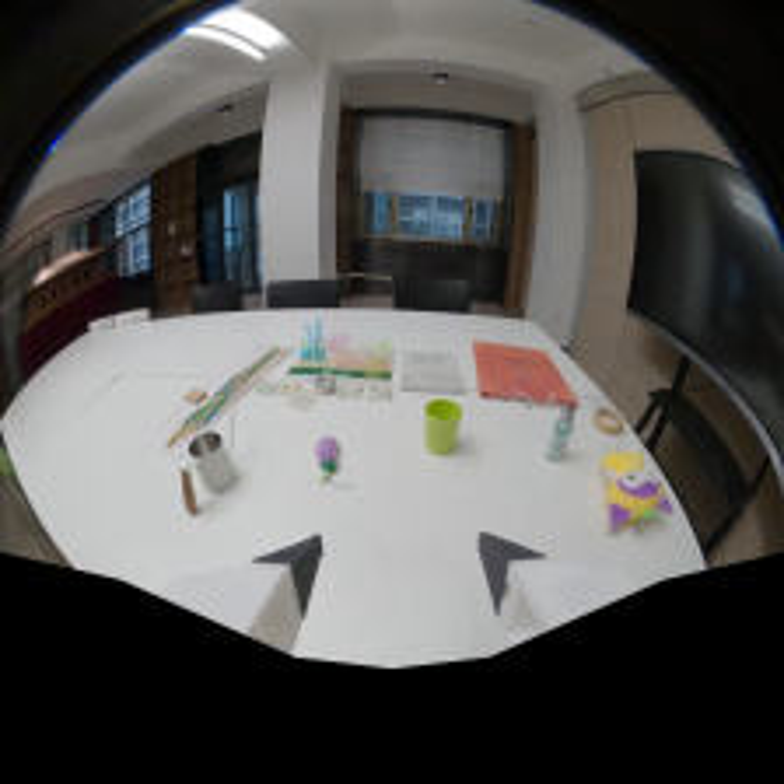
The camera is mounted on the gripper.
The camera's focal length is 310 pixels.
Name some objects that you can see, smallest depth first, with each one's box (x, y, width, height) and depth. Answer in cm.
1. yellow purple plush toy: [602, 452, 70, 80], 38.3 cm
2. metal mug: [189, 430, 49, 64], 50.5 cm
3. patterned bottle: [546, 410, 28, 52], 53.5 cm
4. purple eggplant toy: [315, 438, 25, 45], 56.4 cm
5. green plastic cup: [424, 399, 38, 56], 61.8 cm
6. tape roll: [592, 410, 31, 24], 68.6 cm
7. red folder: [472, 340, 106, 70], 87.8 cm
8. gray book: [402, 350, 64, 46], 88.3 cm
9. black chair: [266, 280, 77, 28], 176.1 cm
10. black chair: [396, 276, 73, 39], 187.2 cm
11. black chair: [192, 284, 53, 31], 195.0 cm

